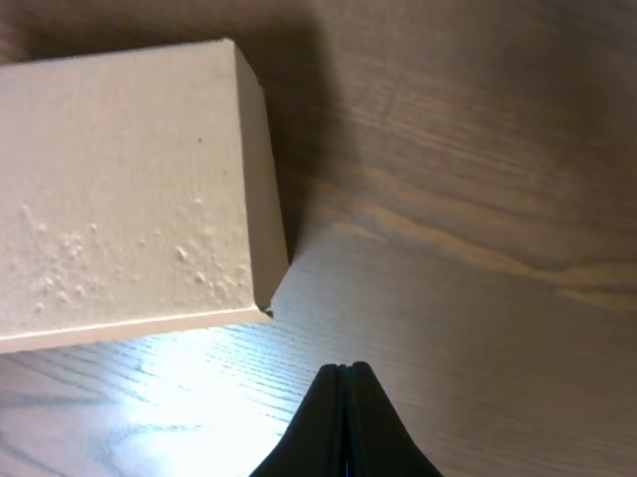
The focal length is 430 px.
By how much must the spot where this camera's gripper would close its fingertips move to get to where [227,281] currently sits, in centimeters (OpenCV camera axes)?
(-4.7, -1.5, 10.2)

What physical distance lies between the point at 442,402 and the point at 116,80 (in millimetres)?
313

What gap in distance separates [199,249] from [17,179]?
0.337 ft

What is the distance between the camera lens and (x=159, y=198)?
214mm

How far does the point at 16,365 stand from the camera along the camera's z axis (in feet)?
1.129

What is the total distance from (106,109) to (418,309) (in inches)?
9.64

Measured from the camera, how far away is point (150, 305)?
19.6 cm

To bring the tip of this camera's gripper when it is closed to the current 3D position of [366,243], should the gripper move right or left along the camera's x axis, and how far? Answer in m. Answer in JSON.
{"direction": "right", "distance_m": 0.031}

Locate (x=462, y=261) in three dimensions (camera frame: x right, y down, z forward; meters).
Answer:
(0.111, 0.018, 0.326)

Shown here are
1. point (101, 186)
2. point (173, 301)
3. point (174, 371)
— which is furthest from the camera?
point (174, 371)

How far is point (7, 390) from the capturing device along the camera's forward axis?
0.346 meters

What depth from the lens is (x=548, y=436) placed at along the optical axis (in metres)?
0.337

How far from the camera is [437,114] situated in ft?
1.036

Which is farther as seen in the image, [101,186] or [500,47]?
[500,47]

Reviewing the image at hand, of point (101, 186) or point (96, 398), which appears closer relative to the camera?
point (101, 186)

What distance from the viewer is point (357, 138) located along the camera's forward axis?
319mm

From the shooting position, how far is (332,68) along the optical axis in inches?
12.41

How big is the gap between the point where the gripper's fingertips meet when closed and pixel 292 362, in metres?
0.252

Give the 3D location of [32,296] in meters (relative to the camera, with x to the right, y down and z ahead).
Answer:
(-0.129, 0.026, 0.203)

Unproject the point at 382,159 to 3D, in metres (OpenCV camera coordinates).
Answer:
(0.049, -0.059, 0.320)

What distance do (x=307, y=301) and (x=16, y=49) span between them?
0.278 metres

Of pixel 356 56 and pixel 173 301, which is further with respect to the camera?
pixel 356 56

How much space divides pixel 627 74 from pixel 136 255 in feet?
1.178

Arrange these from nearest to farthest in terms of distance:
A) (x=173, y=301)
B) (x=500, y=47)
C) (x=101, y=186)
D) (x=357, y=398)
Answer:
(x=357, y=398) → (x=173, y=301) → (x=101, y=186) → (x=500, y=47)

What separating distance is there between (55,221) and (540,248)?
1.043 ft

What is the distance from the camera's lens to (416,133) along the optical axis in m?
0.317

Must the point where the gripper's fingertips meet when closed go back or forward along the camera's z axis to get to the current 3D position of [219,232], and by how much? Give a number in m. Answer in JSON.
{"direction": "forward", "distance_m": 0.109}
